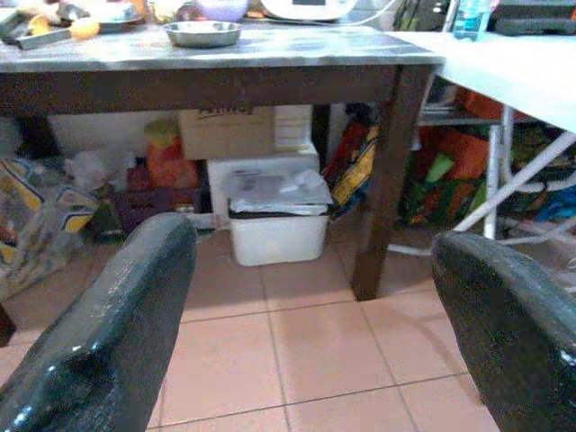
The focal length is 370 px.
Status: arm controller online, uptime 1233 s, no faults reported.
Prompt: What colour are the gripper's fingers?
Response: They are black or very dark grey.

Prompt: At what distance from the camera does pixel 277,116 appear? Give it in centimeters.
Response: About 122.5 cm

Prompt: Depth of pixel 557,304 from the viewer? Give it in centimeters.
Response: About 6.4 cm

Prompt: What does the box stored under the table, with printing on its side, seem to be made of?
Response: It seems to be made of cardboard.

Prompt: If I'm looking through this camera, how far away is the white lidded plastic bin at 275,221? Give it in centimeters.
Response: About 109.8 cm

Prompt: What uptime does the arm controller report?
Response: 1233 s

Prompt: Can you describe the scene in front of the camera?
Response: The camera looks across a tiled floor towards a table with bowls and other items on top. Underneath and behind it are a cardboard box, bags, a tub and other stored things. Two gripper fingers show at the lower left and lower right.

